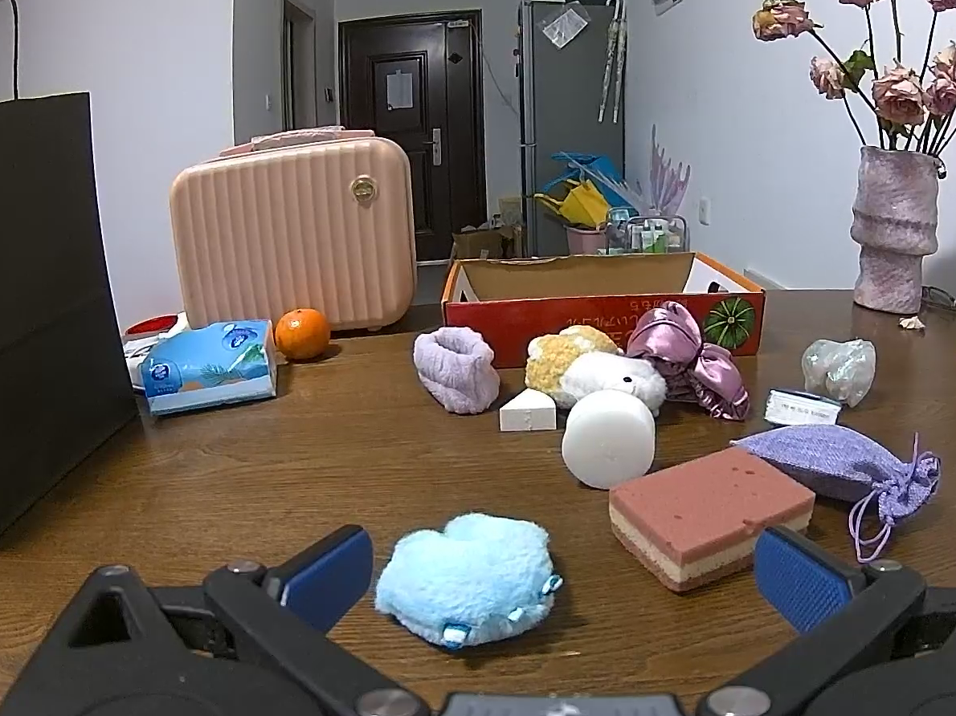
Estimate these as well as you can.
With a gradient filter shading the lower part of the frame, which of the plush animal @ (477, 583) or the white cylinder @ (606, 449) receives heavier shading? the plush animal
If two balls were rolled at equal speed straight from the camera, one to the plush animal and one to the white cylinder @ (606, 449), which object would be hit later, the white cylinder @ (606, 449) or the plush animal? the white cylinder
